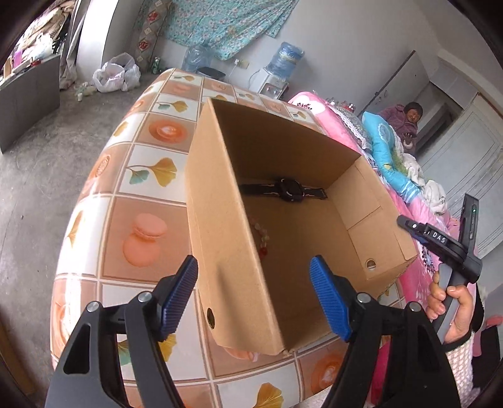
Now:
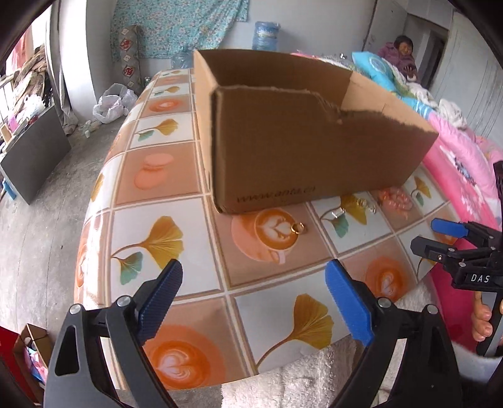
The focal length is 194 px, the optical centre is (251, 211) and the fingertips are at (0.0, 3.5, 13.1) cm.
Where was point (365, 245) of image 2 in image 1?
[319, 346]
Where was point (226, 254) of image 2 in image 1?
[213, 352]
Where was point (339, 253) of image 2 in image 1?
[298, 353]
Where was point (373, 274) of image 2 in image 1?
[319, 369]
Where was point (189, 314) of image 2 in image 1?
[182, 393]
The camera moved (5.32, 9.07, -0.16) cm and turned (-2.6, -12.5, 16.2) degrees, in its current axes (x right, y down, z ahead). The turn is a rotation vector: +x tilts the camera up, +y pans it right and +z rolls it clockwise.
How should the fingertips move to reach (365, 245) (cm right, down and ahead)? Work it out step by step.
In image 1: (319, 346)
Lens distortion: too large to triangulate
Depth by eye ≈ 17.2 cm
Right of the camera ≈ 11.7 cm
Down from the camera ≈ 3.5 cm
Offset = (right, down, depth) − fingertips = (11.7, 3.5, 17.2) − (0.0, 3.5, 13.1) = (11.7, 0.0, 4.1) cm
Between the fingers? no
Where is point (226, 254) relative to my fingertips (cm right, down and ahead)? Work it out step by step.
In image 1: (213, 352)
Lens distortion: too large to triangulate
Depth by eye ≈ 15.2 cm
Right of the camera = (x − centre x) × depth / focal length = (226 − 251) × 15.2 / 194 = -2.0 cm
Down from the camera = (y − centre y) × depth / focal length = (254 − 211) × 15.2 / 194 = 3.4 cm
Offset = (right, down, depth) − fingertips = (-2.0, 3.4, 15.2) − (0.0, 3.5, 13.1) = (-2.0, -0.1, 2.1) cm
Between the fingers? no
